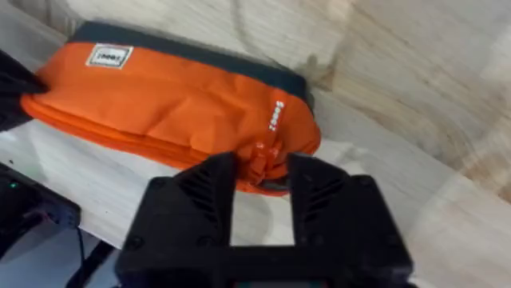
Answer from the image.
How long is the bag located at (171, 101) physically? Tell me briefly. around 226 mm
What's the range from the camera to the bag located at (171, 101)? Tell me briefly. Estimated at 203 mm.
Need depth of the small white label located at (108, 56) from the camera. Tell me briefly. Maybe 226 mm.
